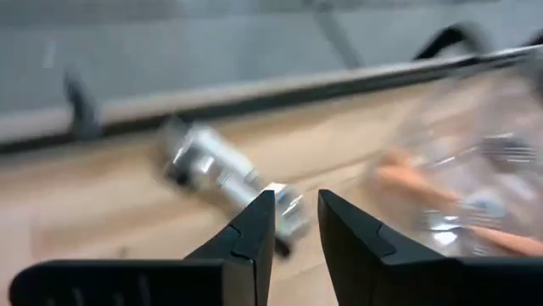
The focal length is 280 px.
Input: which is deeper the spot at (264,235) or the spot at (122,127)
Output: the spot at (122,127)
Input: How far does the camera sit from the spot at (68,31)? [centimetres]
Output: 134.0 cm
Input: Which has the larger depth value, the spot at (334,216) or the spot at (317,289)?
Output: the spot at (317,289)
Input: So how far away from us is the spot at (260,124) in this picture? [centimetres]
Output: 32.8 cm
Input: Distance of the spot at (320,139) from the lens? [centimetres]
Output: 34.0 cm
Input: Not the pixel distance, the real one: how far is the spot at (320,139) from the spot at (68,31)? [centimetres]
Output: 158.0 cm
